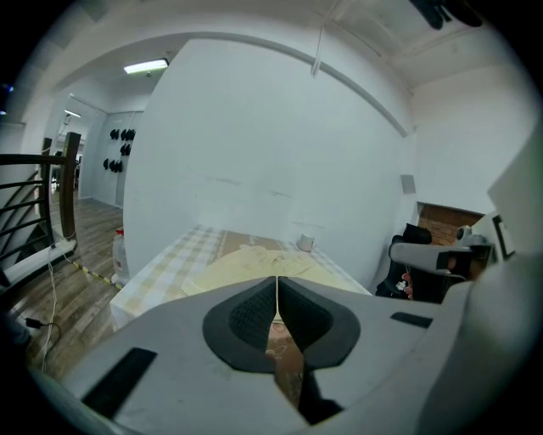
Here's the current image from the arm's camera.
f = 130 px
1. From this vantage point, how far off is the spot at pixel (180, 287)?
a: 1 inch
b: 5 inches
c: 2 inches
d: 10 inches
d: 10 inches
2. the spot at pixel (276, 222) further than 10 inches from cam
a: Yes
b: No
a: Yes
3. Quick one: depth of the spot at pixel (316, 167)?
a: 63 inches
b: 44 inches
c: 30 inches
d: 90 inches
c: 30 inches
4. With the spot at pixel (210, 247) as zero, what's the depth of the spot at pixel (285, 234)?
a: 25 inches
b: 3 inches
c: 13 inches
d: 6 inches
c: 13 inches
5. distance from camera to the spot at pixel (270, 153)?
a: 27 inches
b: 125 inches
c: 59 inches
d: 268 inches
a: 27 inches
